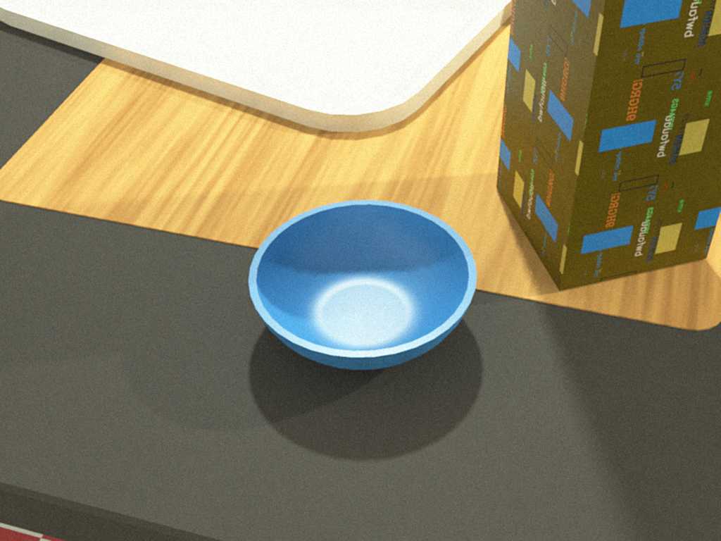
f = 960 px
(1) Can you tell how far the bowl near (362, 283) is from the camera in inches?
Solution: 16.1
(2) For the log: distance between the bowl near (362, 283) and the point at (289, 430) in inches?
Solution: 3.1
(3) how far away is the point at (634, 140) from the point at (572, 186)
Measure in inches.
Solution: 1.1
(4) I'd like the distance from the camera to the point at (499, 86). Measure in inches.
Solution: 20.6
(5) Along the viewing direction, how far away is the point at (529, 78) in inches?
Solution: 15.3
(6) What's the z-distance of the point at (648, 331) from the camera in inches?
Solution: 15.3
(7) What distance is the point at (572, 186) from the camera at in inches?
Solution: 14.6
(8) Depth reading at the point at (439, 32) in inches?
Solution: 22.1
